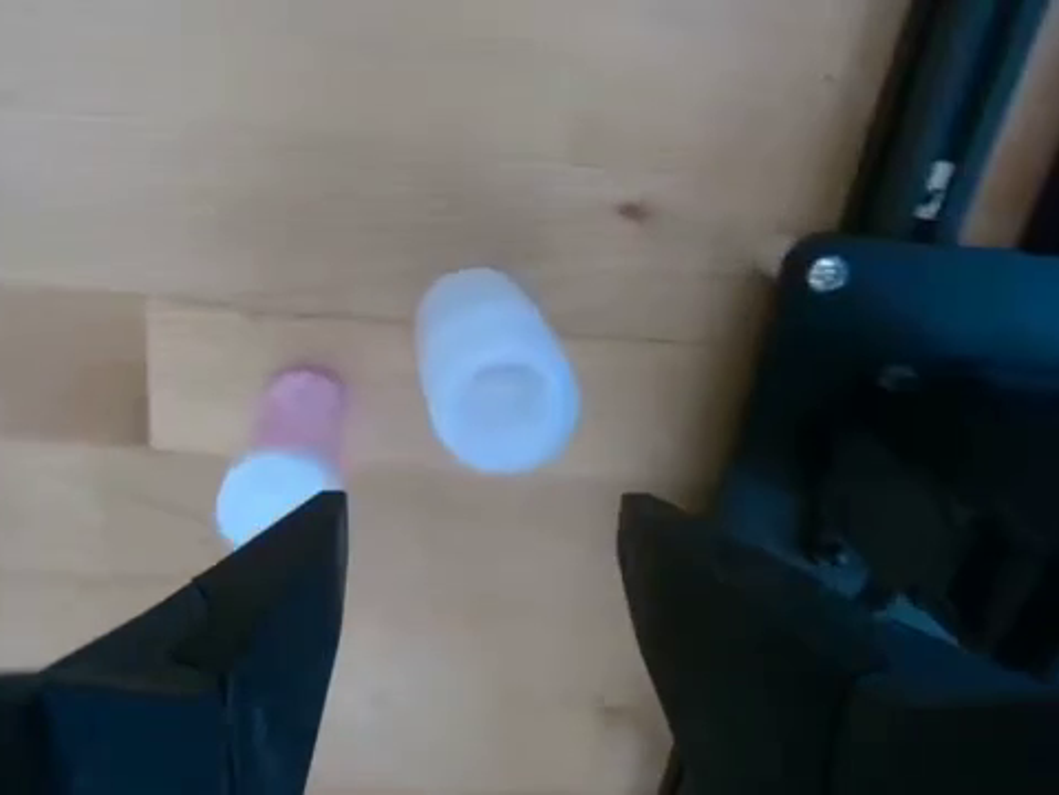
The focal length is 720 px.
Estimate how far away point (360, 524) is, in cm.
23.2
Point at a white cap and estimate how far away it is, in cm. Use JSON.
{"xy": [274, 478], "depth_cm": 15.0}
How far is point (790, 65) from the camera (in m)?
0.18
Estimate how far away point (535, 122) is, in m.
0.18
